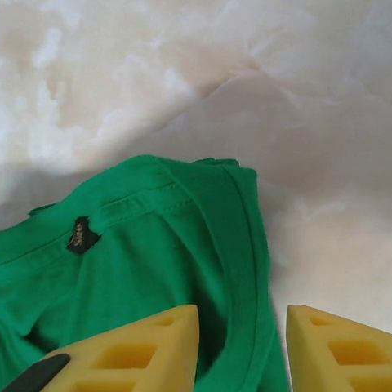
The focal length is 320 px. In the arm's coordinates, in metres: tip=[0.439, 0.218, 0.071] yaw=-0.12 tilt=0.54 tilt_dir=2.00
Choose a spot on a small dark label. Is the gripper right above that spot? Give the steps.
Small dark label: at (82, 235)
Where the gripper would land: (263, 296)
Offset right in the image: about -0.094 m
Offset up in the image: about 0.019 m
Image right, in the arm's axes = (cos(yaw), sin(yaw)) = (cos(-0.12), sin(-0.12)) = (0.993, -0.120)
Image up, in the arm's axes = (-sin(yaw), cos(yaw)) = (0.120, 0.993)
Move = offset right * image right + offset up * image up = -0.094 * (0.993, -0.120) + 0.019 * (0.120, 0.993) = (-0.091, 0.030) m
New position = tip + move = (0.439, 0.218) + (-0.091, 0.030) = (0.348, 0.248) m
Distance to move = sqrt((-0.091)^2 + 0.030^2) = 0.096 m
Lined up (within 0.02 m)? 0.096 >= 0.02, so no
